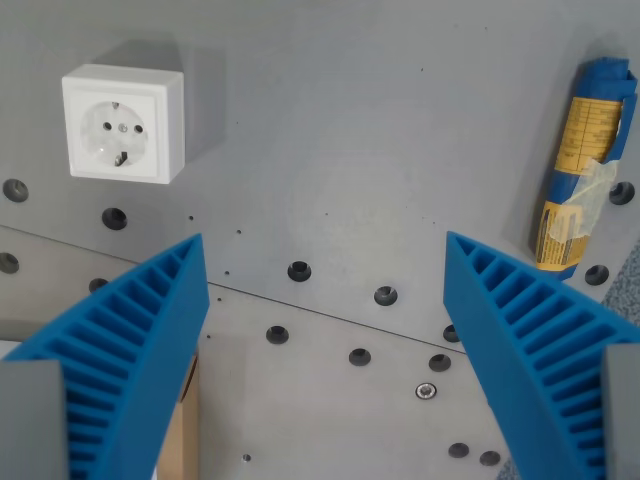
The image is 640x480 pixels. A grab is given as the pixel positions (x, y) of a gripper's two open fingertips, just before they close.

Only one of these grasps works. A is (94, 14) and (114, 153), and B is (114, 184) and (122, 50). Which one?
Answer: B

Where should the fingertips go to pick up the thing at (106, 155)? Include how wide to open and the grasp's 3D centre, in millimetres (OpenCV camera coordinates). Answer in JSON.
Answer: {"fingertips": [[63, 116], [196, 127]], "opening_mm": 83, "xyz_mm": [-124, -80, 390]}

